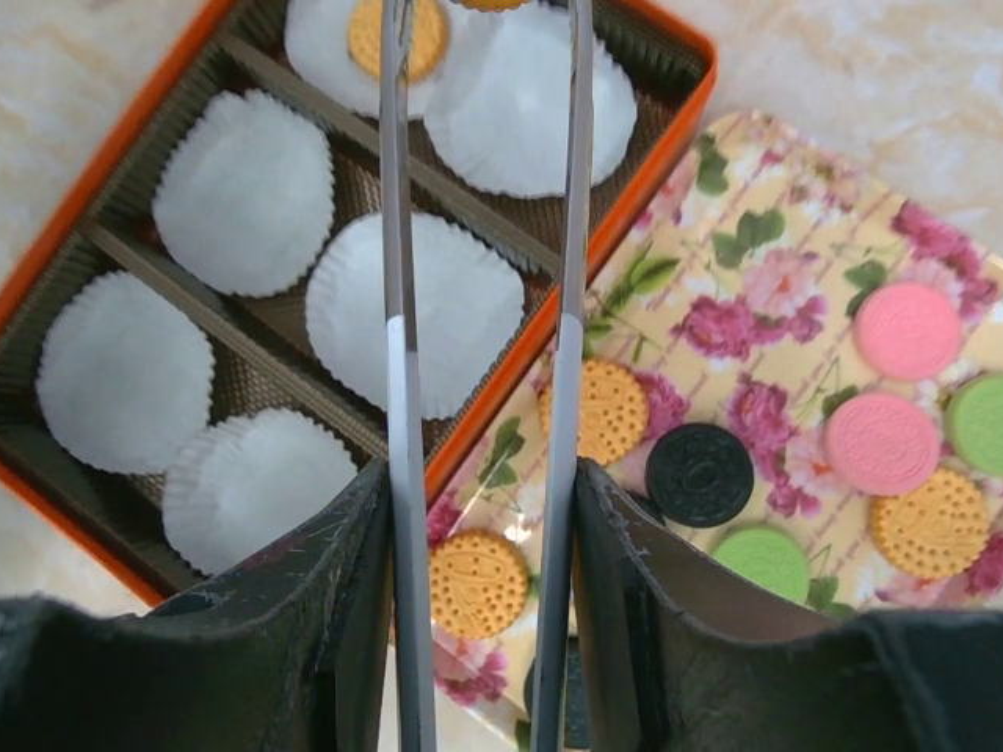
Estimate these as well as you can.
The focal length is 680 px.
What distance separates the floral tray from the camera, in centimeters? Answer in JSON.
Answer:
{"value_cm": 31.2}
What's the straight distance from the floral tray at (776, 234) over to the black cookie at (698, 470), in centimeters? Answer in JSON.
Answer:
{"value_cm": 11.6}
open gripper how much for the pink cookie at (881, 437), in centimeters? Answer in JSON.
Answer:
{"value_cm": 4.6}
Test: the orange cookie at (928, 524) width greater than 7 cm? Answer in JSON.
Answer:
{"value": false}
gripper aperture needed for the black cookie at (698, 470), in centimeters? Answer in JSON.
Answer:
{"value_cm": 4.5}
